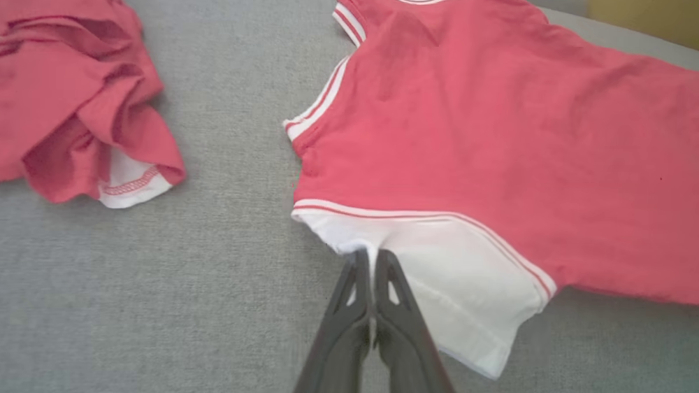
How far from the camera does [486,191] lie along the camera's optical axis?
9.11 inches

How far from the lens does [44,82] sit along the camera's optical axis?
21.5cm

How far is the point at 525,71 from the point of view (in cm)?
32.0

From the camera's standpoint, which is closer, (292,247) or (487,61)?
(292,247)

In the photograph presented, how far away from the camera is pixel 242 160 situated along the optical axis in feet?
0.762

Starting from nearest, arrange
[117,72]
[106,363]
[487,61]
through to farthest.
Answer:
[106,363] < [117,72] < [487,61]

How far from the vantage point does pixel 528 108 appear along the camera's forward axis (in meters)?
0.292

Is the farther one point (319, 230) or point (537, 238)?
point (537, 238)

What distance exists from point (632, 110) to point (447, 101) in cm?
19.9

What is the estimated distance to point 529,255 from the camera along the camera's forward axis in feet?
0.649

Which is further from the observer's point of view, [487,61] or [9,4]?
[487,61]

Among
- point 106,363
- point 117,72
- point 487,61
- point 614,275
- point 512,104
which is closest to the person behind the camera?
point 106,363

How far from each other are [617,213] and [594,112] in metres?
0.112

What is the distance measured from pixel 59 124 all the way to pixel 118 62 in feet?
0.179

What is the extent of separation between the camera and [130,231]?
20.0cm

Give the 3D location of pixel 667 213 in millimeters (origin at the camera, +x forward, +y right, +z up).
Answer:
(250, 254, -12)

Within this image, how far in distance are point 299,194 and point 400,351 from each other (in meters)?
0.150

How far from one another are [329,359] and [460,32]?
34.2 centimetres

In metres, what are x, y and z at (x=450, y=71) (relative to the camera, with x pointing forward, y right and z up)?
(0.295, 0.086, 0.105)

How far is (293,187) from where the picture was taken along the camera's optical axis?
228mm

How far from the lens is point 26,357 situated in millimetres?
165

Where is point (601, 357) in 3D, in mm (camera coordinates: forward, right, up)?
(206, 170, -108)

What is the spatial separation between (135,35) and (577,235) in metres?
0.344
